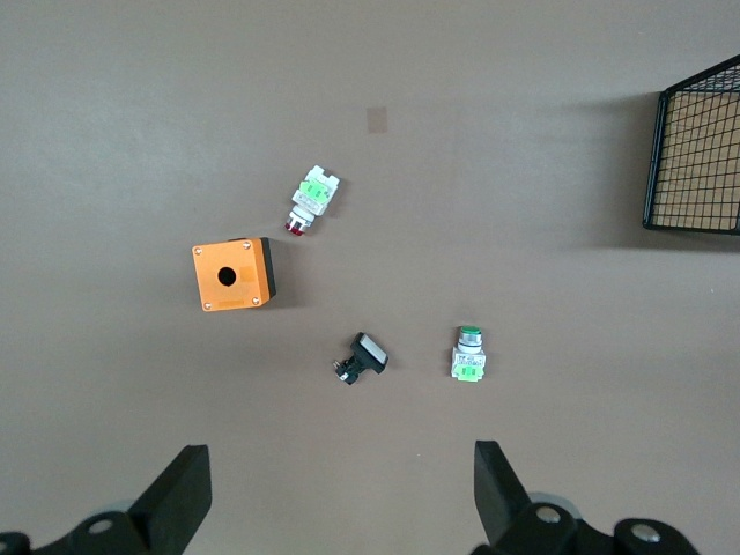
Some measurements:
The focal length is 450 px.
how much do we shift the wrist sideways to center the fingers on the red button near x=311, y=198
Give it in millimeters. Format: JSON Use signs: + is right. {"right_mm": -63}
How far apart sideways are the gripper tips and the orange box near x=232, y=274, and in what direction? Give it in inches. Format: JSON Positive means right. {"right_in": -5.9}
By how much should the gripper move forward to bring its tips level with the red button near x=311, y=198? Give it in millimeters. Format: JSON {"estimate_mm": 375}
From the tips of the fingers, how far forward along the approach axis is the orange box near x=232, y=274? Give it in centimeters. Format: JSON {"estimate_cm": 35.0}
